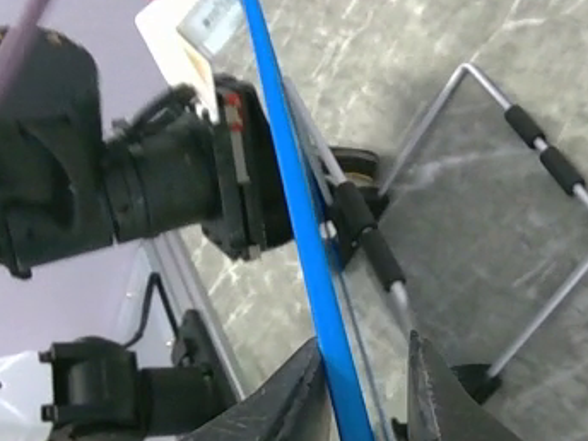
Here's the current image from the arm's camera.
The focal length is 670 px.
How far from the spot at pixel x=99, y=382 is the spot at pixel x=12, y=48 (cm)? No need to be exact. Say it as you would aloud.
thirty-three centimetres
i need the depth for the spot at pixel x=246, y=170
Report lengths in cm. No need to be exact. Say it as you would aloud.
thirty-eight centimetres
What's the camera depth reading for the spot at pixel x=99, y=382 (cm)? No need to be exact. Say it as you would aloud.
fifty-five centimetres
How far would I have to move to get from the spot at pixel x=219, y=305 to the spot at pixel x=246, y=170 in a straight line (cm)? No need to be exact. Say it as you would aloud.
thirty centimetres
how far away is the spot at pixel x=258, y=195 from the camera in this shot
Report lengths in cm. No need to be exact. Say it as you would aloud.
thirty-nine centimetres
